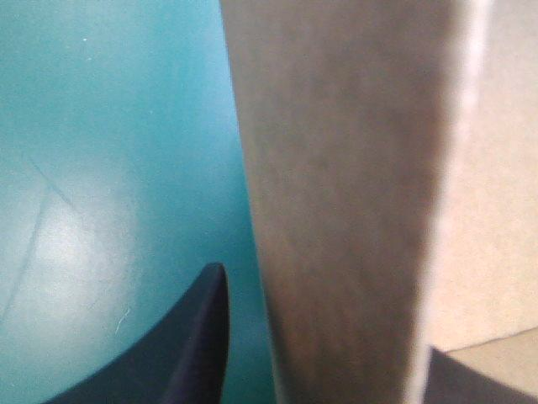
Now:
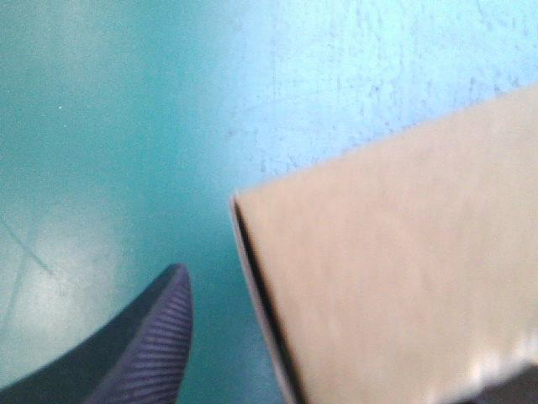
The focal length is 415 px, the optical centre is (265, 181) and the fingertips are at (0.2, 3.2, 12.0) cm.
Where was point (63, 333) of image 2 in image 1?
[85, 266]
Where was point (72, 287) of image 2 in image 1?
[94, 222]
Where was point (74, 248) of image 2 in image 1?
[95, 184]
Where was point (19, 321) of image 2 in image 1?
[43, 252]
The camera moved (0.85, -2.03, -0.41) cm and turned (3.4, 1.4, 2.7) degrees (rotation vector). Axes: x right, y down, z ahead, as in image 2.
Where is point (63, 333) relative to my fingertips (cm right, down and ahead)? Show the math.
Same point in image 1: (85, 266)
Lens distortion: small
Corrected for the turn = (85, 266) rotated by (-3.4, -1.4, -2.7) degrees = (75, 302)
Parallax in y = 302 − 333 = -31 px
Pixels from centre = 302 − 181 = 121 px
Depth = (focal length × move down − pixels from centre × move ahead) / parallax = (415 × (-2.03) − 121 × (-0.41)) / (-31) = (-842.45 − (-49.61)) / (-31) = -792.84 / (-31) = 25.6 cm
Right of the camera = (x − centre x) × depth / focal length = (63 − 265) × 25.6 / 415 = -12.5 cm
Down from the camera = (y − centre y) × depth / focal length = (333 − 181) × 25.6 / 415 = 9.4 cm
From the fingertips = (right, down, depth) − fingertips = (-12.5, 9.4, 25.6) − (0.2, 3.2, 12.0) = (-12.7, 6.2, 13.6) cm
Would closing now pinch that exact spot? no
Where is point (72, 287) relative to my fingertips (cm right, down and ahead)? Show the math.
Same point in image 1: (94, 222)
Lens distortion: small
Corrected for the turn = (94, 222) rotated by (-3.4, -1.4, -2.7) degrees = (83, 256)
Parallax in y = 256 − 287 = -31 px
Pixels from centre = 256 − 181 = 75 px
Depth = (focal length × move down − pixels from centre × move ahead) / parallax = (415 × (-2.03) − 75 × (-0.41)) / (-31) = (-842.45 − (-30.75)) / (-31) = -811.7 / (-31) = 26.2 cm
Right of the camera ≈ -12.0 cm
Down from the camera ≈ 6.6 cm
From the fingertips = (right, down, depth) − fingertips = (-12.0, 6.6, 26.2) − (0.2, 3.2, 12.0) = (-12.2, 3.4, 14.2) cm
Would closing now pinch that exact spot? no
